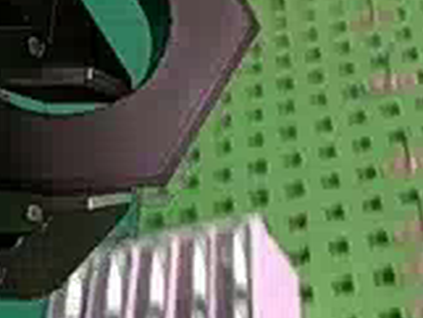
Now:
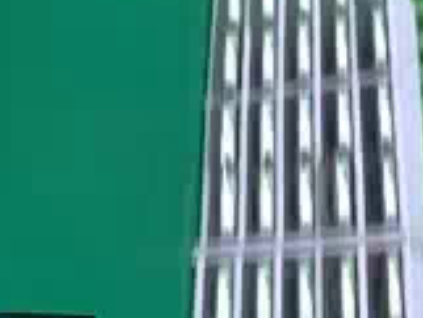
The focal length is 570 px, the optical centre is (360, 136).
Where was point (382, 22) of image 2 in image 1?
[244, 316]
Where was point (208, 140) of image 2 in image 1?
out of view
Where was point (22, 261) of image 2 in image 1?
out of view
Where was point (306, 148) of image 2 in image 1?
out of view
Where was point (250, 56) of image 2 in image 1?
out of view
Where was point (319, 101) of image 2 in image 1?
out of view
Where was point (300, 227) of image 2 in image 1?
out of view
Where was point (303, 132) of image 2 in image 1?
out of view
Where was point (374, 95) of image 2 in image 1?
out of view
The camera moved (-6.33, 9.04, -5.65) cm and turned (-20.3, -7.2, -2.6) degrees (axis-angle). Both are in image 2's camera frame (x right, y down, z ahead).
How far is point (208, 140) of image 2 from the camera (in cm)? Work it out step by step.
Match in image 1: out of view, so can't triangulate
Depth ≈ 61.2 cm
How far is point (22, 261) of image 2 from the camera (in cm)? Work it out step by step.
Match in image 1: out of view, so can't triangulate
Depth ≈ 39.9 cm
